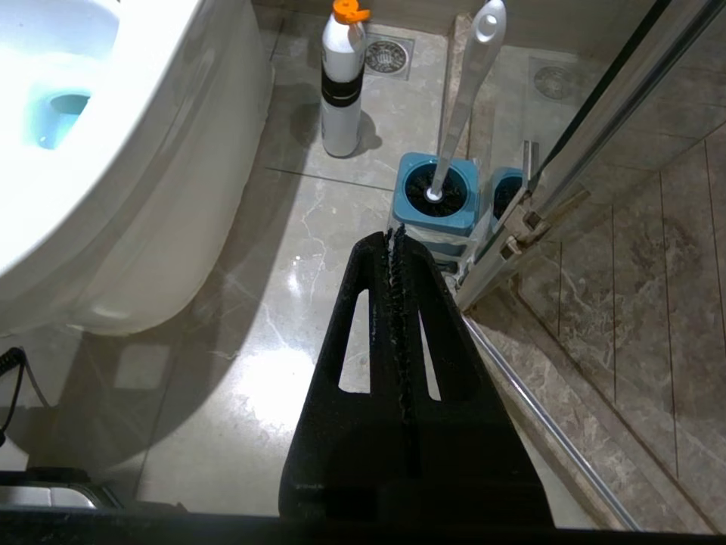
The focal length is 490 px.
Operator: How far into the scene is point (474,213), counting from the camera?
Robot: Maybe 23.6 inches.
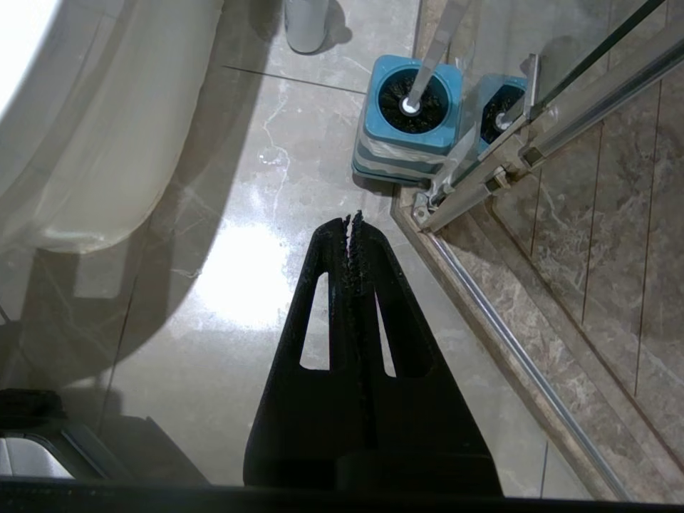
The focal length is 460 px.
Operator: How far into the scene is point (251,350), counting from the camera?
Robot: Maybe 24.2 inches.
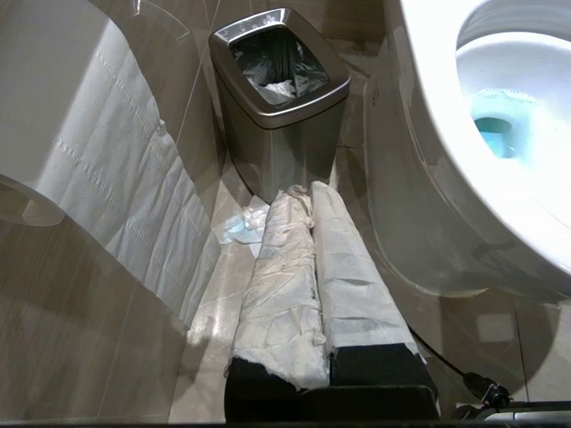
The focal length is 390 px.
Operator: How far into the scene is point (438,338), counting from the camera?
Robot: Maybe 27.7 inches.
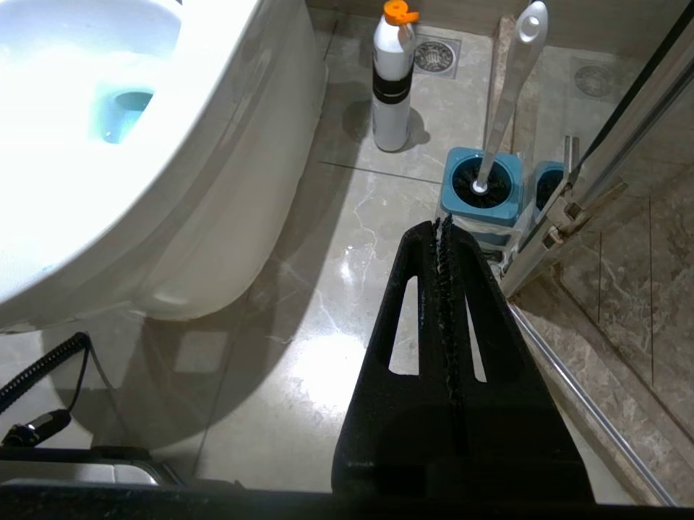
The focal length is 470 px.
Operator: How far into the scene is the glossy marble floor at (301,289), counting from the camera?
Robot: Maybe 28.9 inches.
